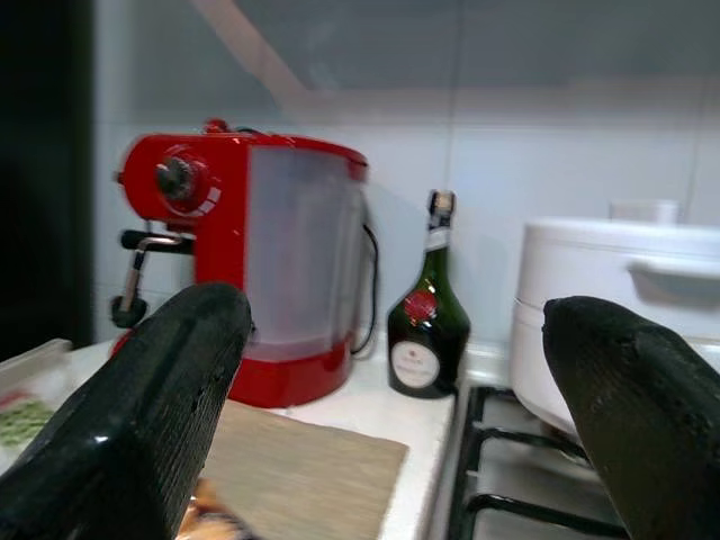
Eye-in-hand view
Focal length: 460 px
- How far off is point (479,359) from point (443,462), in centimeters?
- Roughly 18.5 cm.
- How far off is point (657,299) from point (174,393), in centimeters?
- Roughly 31.6 cm.
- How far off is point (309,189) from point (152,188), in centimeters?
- Roughly 16.6 cm.
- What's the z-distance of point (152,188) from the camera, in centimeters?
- Roughly 46.7 cm.
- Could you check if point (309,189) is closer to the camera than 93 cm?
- Yes.
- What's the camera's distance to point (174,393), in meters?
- Roughly 0.063 m.
